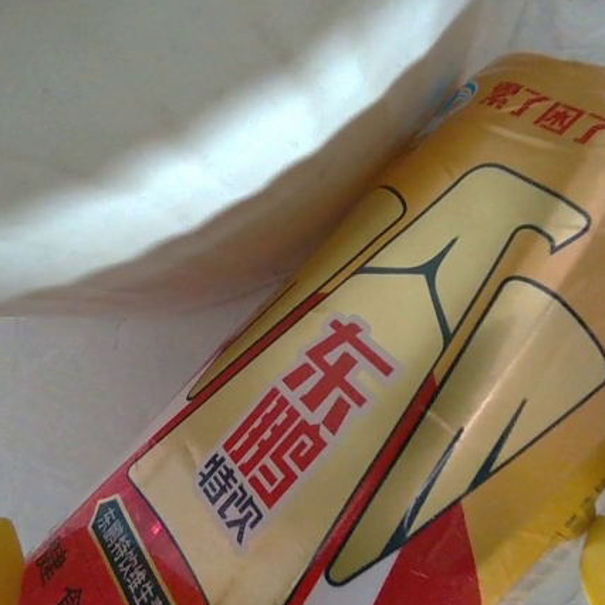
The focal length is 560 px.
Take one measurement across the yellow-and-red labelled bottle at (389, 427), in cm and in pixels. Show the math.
Physical size ~ 5.4 cm
Edge pixels: (262, 310), (535, 561)
Size in the image = sqrt((535 - 262)**2 + (561 - 310)**2) = 371 px
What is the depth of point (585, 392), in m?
0.070
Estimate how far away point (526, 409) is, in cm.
7.0
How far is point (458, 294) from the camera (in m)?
0.075
